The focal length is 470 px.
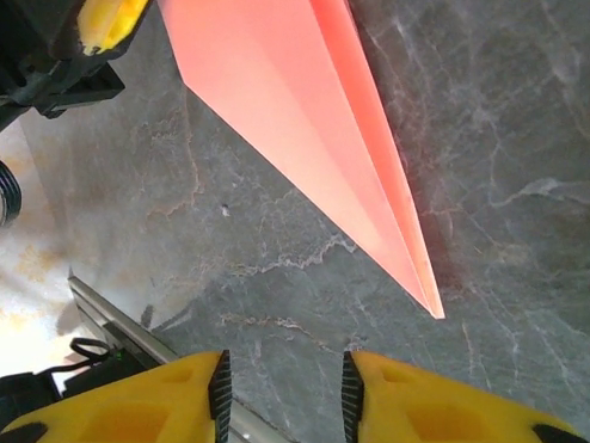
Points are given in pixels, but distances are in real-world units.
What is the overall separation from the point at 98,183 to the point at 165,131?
165mm

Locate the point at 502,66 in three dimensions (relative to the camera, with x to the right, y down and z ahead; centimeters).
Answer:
(3.9, -2.9, 8.6)

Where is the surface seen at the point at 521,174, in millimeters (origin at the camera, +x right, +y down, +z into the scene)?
(44, -9, 91)

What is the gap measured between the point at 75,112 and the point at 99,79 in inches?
7.41

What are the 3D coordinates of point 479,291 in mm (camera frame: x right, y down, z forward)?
(42, 16, 109)

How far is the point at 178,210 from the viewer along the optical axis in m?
0.24

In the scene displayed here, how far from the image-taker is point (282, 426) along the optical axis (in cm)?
23.2

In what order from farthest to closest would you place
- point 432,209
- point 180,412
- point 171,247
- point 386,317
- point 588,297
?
point 171,247, point 386,317, point 432,209, point 588,297, point 180,412

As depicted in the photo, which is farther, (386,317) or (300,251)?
(300,251)

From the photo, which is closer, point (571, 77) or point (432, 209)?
point (571, 77)

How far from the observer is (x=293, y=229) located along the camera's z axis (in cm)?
16.2

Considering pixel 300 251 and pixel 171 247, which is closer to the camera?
pixel 300 251

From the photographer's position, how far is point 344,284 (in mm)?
149

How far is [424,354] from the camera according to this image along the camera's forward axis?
5.16 inches

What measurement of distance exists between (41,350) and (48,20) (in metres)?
0.68

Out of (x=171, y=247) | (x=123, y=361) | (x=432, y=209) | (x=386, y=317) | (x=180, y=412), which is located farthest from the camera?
(x=123, y=361)

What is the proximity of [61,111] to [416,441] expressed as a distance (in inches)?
6.63

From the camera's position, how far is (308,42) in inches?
4.71

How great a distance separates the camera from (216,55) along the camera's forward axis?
155 mm

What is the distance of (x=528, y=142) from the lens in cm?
8.7

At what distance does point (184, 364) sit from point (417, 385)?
4.0cm

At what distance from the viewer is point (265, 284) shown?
0.633 feet

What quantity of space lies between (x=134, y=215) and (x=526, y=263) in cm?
26.3
